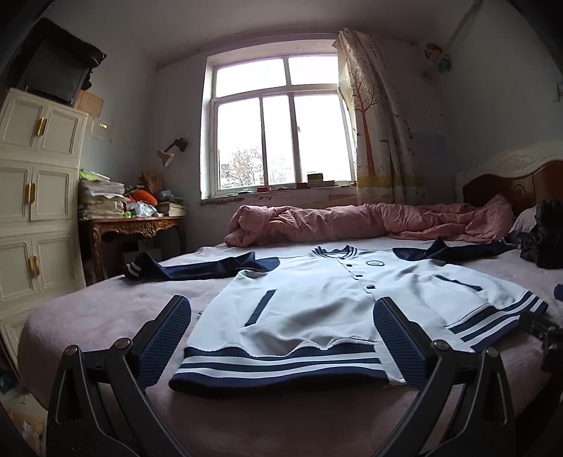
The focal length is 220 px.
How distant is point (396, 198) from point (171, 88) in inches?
93.71

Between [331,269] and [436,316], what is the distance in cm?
39.9

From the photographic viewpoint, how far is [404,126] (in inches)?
51.47

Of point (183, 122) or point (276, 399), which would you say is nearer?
point (276, 399)

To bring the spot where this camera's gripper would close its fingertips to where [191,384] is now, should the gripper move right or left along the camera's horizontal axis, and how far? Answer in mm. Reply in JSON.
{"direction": "left", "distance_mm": 78}

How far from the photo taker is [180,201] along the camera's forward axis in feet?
5.517

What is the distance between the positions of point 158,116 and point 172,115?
0.195 m

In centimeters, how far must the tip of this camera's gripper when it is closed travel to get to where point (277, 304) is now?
25.1

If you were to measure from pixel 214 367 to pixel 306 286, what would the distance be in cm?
32.7

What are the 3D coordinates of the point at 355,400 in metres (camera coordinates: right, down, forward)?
(0.064, 0.140, 0.135)

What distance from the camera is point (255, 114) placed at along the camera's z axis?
178.8 cm

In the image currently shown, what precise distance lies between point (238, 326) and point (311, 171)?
5.464ft

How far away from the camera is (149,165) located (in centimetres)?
173.6

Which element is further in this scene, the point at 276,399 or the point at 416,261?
the point at 416,261

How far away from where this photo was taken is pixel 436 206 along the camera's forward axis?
1091 millimetres

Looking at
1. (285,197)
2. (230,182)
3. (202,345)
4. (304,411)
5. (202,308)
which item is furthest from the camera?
(230,182)

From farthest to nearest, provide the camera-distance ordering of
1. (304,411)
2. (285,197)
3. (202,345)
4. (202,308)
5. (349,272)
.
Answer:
(285,197) > (349,272) > (202,308) > (202,345) > (304,411)

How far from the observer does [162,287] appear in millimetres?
472

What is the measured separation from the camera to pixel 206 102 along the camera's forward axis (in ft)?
5.664

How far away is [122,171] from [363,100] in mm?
2105

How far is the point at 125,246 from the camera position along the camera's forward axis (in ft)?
4.644

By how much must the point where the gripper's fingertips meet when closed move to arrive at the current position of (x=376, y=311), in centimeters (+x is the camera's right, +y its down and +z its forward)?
(5.2, 0.6, -2.7)

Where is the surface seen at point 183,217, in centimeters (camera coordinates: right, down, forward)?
(-81.7, -14.9, 170.7)

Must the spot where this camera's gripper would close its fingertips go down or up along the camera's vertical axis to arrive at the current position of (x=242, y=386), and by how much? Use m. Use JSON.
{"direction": "down", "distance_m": 0.091}

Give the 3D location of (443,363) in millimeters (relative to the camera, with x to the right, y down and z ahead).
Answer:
(56, 44, 48)

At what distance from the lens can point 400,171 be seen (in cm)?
134.8
